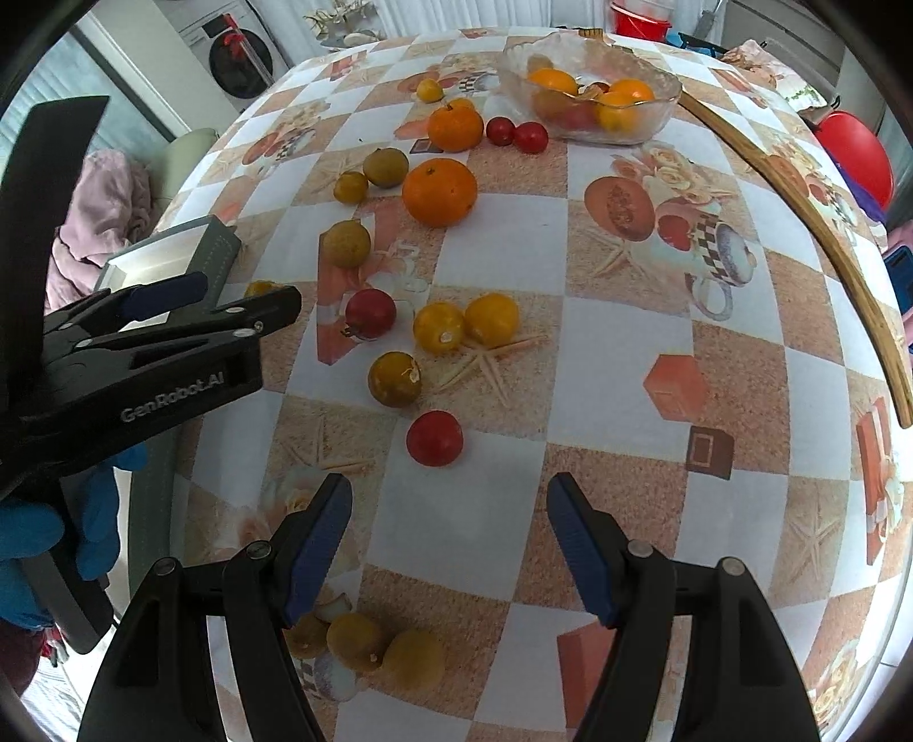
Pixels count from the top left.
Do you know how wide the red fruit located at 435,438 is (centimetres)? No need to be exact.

2 cm.

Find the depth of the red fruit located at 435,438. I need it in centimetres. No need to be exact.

13 cm.

